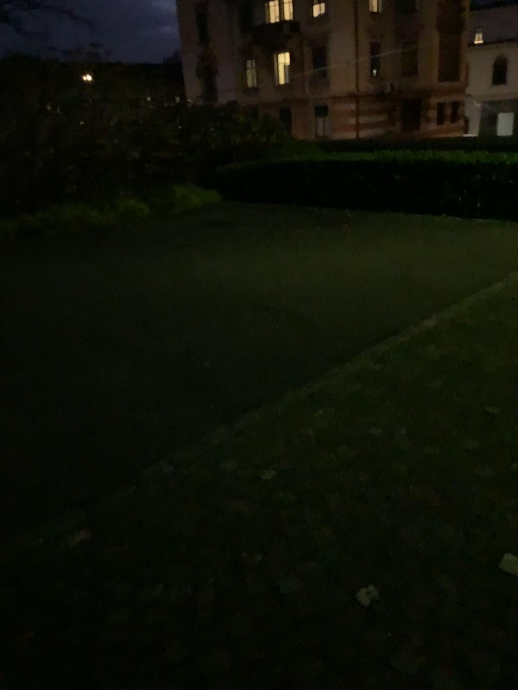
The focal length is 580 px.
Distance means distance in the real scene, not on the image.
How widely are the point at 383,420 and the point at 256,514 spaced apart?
907 millimetres

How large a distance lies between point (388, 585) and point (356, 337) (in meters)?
2.23

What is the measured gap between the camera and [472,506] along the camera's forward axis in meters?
2.17

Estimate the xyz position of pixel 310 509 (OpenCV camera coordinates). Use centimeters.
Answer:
(20, 66, 221)

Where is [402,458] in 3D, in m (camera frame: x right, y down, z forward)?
(0.62, 0.52, 2.49)

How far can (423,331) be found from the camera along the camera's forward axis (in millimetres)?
3914

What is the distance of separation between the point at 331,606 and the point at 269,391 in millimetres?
1542

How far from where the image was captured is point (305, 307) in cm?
454

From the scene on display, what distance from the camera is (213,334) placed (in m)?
4.10

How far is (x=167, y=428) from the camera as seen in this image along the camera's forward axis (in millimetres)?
2883

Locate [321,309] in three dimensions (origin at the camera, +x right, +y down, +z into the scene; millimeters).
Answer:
(488, -212, 4465)

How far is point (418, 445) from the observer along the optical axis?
8.48 ft

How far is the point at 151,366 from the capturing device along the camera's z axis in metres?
3.63

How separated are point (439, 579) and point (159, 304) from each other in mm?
3448

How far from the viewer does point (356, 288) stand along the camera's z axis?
4.93 meters

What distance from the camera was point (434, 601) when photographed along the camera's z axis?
5.77 feet

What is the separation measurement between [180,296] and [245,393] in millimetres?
1994
